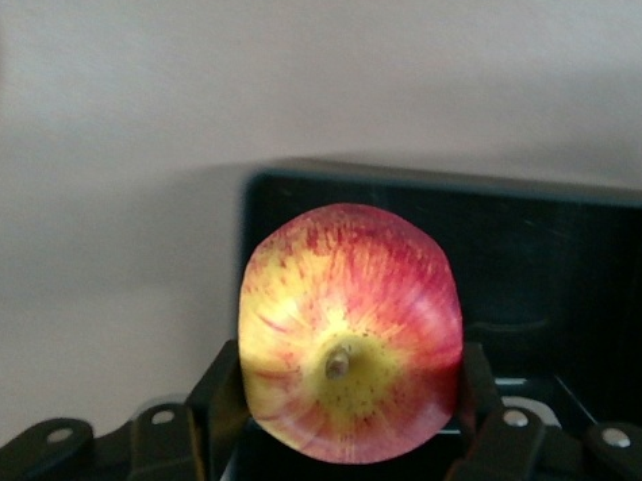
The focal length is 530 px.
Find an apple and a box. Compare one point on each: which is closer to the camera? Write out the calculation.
Apple: pixel (349, 333), depth: about 13.7 cm
Box: pixel (599, 261), depth: about 42.4 cm
Comparison: 13.7 < 42.4
Closer: apple
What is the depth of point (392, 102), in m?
0.379
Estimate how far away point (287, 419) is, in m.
0.141
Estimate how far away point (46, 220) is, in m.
0.366
